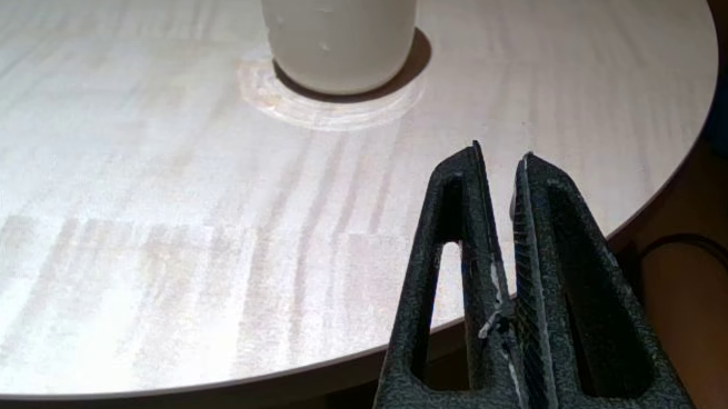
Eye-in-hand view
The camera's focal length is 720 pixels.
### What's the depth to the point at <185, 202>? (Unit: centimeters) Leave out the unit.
29.6

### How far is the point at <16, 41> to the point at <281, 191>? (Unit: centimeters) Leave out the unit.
17.9

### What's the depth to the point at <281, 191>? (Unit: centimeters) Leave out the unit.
29.8

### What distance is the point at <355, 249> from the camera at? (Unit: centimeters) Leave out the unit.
27.2

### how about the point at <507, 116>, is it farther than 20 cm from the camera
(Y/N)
Y

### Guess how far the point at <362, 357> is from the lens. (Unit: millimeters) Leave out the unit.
241

